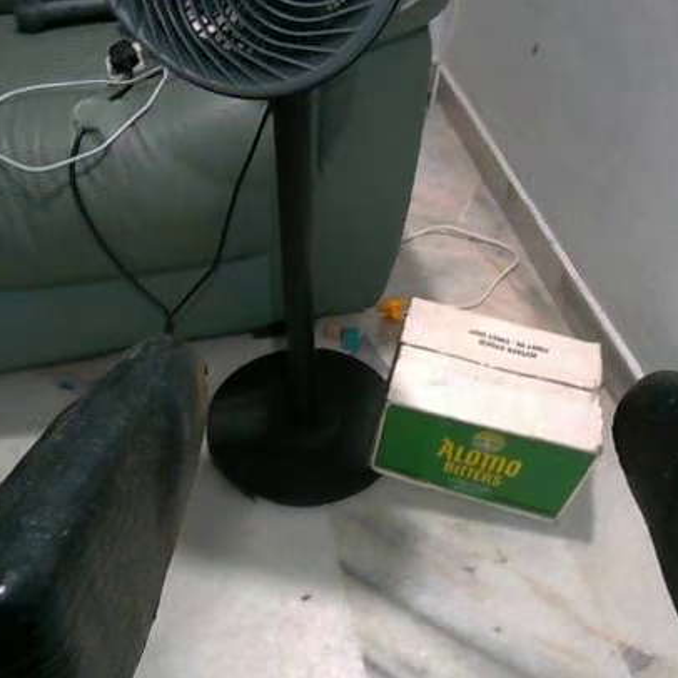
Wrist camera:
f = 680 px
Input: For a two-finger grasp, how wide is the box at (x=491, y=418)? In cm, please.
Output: 26.9 centimeters
